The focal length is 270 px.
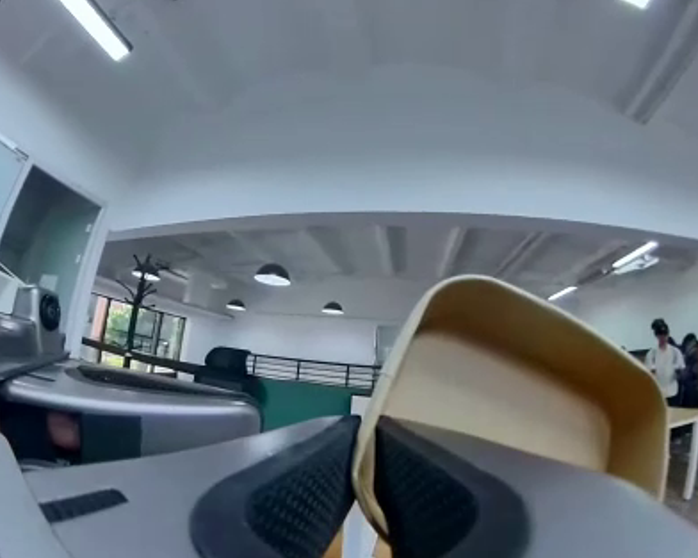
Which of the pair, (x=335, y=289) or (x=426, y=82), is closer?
(x=426, y=82)

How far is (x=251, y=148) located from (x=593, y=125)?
119.03 inches

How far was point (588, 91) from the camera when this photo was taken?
64.32 inches

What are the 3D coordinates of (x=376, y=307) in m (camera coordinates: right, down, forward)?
(0.662, 0.686, 6.409)

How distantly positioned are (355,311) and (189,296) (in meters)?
3.779

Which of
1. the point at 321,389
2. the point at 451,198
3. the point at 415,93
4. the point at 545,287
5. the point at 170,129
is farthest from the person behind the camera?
the point at 545,287

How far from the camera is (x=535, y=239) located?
12.913 ft

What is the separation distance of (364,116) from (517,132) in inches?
48.94

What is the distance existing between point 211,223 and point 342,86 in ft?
5.681

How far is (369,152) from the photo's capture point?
6.376 feet

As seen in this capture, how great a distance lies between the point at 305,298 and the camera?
6734 mm

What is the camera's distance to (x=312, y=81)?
2356 mm

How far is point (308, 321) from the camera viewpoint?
22.361 ft

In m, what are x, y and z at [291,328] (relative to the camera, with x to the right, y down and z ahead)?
(-1.505, 1.283, 6.836)

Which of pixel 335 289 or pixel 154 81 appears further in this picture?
pixel 335 289

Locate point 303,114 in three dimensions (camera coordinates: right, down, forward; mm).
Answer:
(-425, -1489, 2242)

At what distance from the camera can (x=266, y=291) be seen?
6944 millimetres

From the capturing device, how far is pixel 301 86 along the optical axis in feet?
7.771

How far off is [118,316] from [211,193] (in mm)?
5292

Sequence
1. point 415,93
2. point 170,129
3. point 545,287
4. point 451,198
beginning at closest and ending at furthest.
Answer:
point 451,198 < point 415,93 < point 170,129 < point 545,287

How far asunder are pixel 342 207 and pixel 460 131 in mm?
1107

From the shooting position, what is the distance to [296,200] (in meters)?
1.941

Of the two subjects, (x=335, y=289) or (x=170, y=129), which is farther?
(x=335, y=289)
